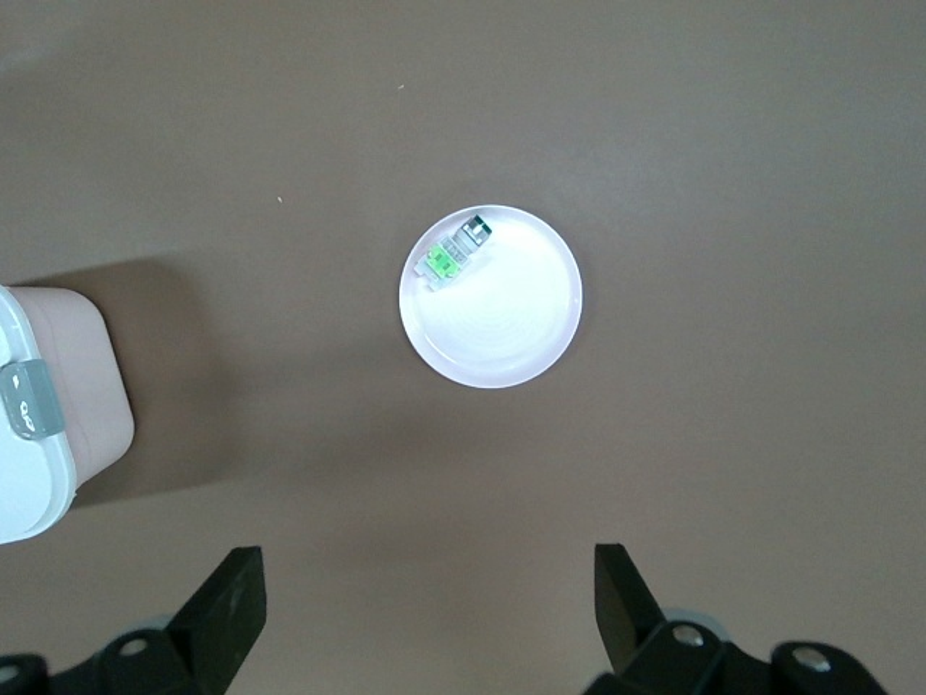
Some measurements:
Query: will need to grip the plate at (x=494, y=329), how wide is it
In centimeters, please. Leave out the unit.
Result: 18.4
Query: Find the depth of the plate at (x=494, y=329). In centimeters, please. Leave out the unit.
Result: 58.3
